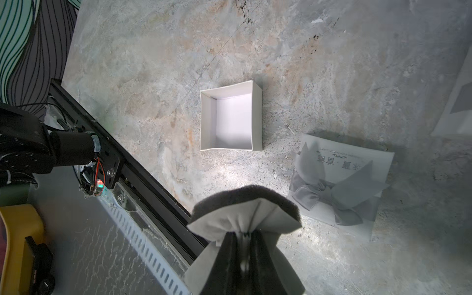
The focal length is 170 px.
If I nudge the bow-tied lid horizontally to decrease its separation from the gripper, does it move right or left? left
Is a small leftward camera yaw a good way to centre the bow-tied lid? no
